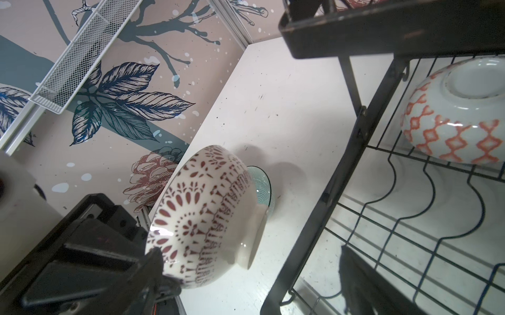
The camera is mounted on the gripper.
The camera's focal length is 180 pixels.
Q1. right of the claw: the dish rack at x=442, y=195?
A1. Yes.

Q2. Measured only along the gripper's pointing direction, how far away from the fingertips is the dish rack at x=442, y=195? (Unit: cm) No need to be exact. Reply in plain English.
A2. Along the tool axis, the dish rack at x=442, y=195 sits beyond the tool tip by 10 cm.

